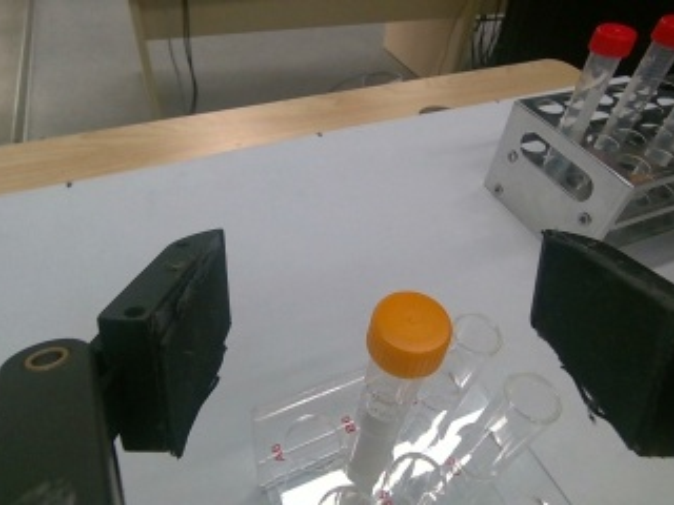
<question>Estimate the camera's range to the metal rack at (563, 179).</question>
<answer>around 29.7 cm</answer>
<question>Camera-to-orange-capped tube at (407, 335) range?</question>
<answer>around 11.3 cm</answer>
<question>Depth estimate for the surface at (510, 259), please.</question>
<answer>around 30.7 cm</answer>
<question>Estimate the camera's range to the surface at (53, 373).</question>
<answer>around 6.0 cm</answer>
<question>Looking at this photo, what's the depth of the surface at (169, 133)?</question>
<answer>around 42.0 cm</answer>
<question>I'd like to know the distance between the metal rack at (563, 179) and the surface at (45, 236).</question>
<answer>around 33.5 cm</answer>
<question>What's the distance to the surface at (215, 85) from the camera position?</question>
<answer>around 190.7 cm</answer>
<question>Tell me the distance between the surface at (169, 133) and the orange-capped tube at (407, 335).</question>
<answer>around 37.5 cm</answer>
